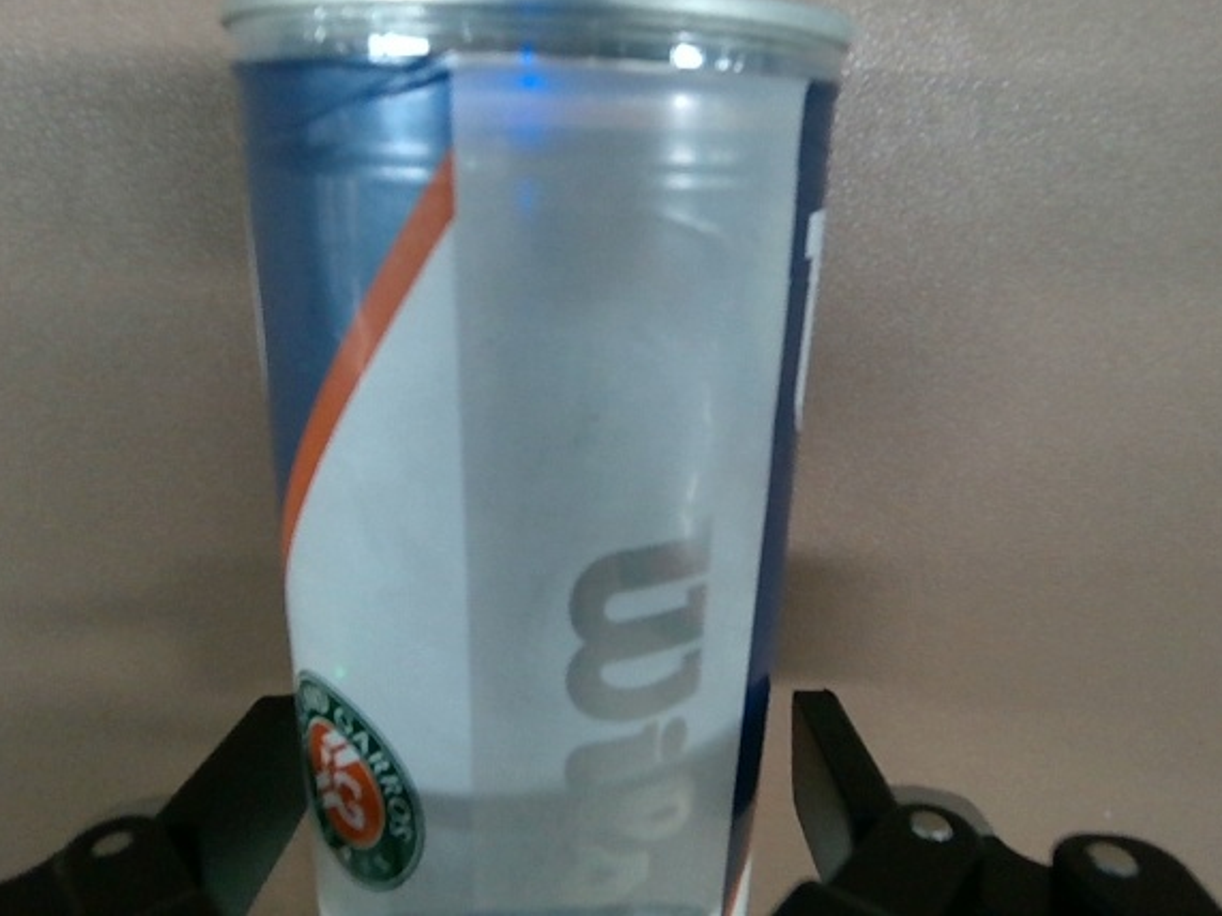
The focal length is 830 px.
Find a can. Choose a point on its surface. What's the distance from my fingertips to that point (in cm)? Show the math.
Where the fingertips would meet: pixel (549, 707), depth ≈ 16.4 cm
Can: pixel (536, 424), depth ≈ 9.5 cm
Forward = object depth - fingertip depth = 9.5 - 16.4 = -6.9 cm
Right of the fingertips ≈ 0.3 cm
Down from the fingertips ≈ -5.8 cm
Total distance = √(forward² + right² + down²) = √((-6.9)² + 0.3² + (-5.8)²) = 9.0 cm
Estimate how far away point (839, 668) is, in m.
0.17
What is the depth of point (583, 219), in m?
0.09
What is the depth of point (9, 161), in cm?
14.5
